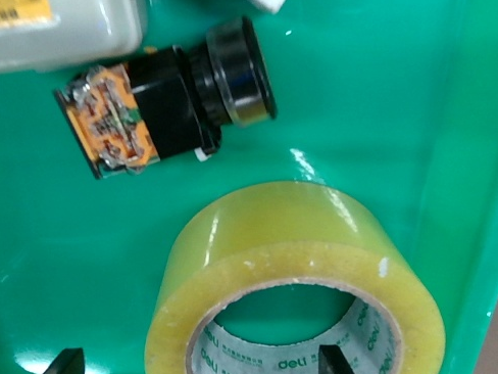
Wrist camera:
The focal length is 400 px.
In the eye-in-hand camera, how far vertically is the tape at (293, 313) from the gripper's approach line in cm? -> Roughly 0.6 centimeters up.
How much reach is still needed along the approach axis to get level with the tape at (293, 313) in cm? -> Looks like 3.3 centimeters.
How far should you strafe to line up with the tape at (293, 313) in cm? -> 4.2 centimeters right to line up with the tape at (293, 313).
